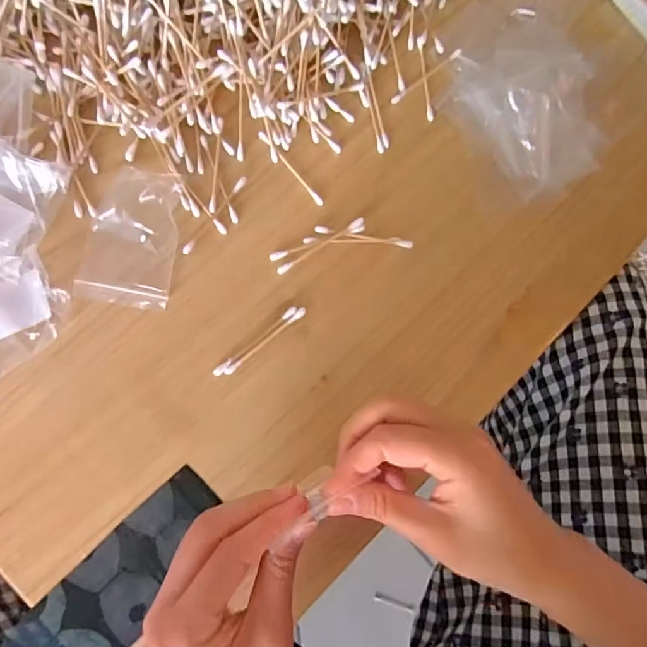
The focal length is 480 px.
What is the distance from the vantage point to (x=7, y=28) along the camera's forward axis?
33.6 centimetres

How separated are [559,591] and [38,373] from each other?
33.7 cm

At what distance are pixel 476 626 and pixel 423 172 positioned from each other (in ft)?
1.123

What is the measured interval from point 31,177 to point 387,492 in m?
0.304

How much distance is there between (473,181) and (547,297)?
0.339ft

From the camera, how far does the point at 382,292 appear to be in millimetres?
348

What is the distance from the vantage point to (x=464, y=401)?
1.115ft

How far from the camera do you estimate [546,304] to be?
14.15 inches

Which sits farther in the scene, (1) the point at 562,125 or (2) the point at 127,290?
(1) the point at 562,125

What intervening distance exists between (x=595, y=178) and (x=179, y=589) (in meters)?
0.402

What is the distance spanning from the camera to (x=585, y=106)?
0.378 m

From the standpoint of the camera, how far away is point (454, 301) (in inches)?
13.95

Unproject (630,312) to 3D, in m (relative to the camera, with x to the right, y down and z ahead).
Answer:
(0.228, -0.008, 0.360)

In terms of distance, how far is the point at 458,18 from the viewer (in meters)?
0.388

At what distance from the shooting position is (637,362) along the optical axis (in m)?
0.352

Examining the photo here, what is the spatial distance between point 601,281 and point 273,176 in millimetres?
263

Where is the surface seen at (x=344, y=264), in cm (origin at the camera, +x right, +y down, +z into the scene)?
(1.5, -4.3, 34.6)

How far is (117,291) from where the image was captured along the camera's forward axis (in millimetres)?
331

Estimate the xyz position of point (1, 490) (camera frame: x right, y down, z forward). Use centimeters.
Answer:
(-21.3, 11.0, 31.0)

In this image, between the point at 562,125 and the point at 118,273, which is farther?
the point at 562,125

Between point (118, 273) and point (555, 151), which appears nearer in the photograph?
point (118, 273)
